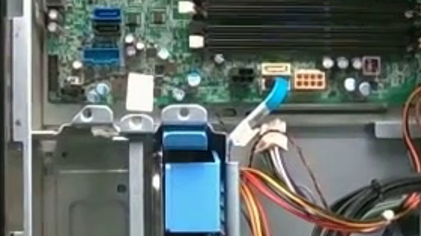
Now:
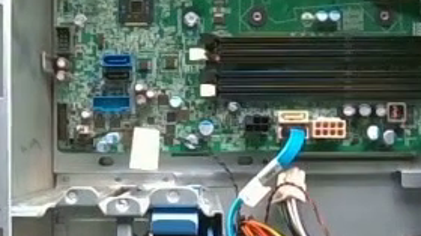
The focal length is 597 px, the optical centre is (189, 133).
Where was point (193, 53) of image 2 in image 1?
[182, 6]
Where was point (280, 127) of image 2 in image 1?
[263, 78]
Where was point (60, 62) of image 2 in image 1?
[52, 14]
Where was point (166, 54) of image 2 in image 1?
[154, 9]
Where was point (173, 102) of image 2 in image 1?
[162, 55]
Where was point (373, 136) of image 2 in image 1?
[350, 87]
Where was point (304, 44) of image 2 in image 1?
[285, 1]
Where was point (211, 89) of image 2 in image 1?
[199, 40]
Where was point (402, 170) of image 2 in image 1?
[375, 122]
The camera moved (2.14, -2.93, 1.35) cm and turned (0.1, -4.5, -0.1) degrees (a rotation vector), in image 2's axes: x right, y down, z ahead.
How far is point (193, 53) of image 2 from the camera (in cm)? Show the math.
Match in image 1: (182, 6)
Lens distortion: small
With the camera's turn undone = (182, 6) rotated by (-0.1, 4.5, 0.1) degrees = (229, 7)
Shift in y = 7 - 53 = -46 px
Pixels from centre = 7 - 133 = -126 px
Depth = (focal length * move down - pixels from centre * move ahead) / shift = (597 * (-2.93) - (-126) * 1.35) / (-46) = (-1749.21 - (-170.1)) / (-46) = -1579.11 / (-46) = 34.3 cm
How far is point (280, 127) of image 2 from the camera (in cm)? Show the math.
Match in image 1: (263, 78)
Lens distortion: small
With the camera's turn undone = (263, 78) rotated by (-0.1, 4.5, 0.1) degrees = (311, 79)
Shift in y = 79 - 127 = -48 px
Pixels from centre = 79 - 133 = -54 px
Depth = (focal length * move down - pixels from centre * move ahead) / shift = (597 * (-2.93) - (-54) * 1.35) / (-48) = (-1749.21 - (-72.9)) / (-48) = -1676.31 / (-48) = 34.9 cm
